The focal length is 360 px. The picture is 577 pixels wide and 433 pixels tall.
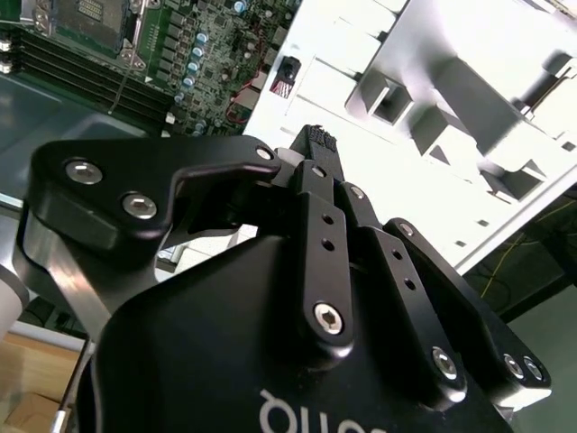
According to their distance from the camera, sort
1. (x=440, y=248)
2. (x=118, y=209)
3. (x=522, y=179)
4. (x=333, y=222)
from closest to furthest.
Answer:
1. (x=118, y=209)
2. (x=333, y=222)
3. (x=522, y=179)
4. (x=440, y=248)

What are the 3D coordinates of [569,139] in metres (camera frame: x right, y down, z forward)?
(0.292, -0.078, 0.365)

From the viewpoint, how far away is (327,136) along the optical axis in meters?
0.172

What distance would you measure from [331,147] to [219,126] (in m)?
0.214

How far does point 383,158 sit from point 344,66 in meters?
0.110

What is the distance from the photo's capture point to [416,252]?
0.120 m

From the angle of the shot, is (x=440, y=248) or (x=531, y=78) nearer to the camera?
(x=531, y=78)

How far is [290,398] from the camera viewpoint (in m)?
0.061

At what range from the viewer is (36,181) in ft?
0.229

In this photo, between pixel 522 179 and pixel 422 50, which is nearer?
pixel 422 50

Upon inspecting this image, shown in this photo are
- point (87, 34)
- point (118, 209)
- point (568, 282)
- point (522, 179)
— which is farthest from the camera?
point (568, 282)

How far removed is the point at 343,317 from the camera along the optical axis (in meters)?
0.072

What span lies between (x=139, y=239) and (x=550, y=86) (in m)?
0.394

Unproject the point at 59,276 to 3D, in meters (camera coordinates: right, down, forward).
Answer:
(-0.049, 0.013, 0.076)

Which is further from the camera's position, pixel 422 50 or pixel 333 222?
pixel 422 50

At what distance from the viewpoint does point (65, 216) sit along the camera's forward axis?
0.229 ft

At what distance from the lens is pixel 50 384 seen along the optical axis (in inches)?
41.35

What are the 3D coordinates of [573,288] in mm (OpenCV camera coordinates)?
(1282, 325, 1575)

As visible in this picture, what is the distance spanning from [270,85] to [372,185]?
10.28 inches

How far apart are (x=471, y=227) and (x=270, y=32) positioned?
0.334 m

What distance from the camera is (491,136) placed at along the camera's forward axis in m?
0.224

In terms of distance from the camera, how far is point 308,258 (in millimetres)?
82

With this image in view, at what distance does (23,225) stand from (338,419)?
0.078 m
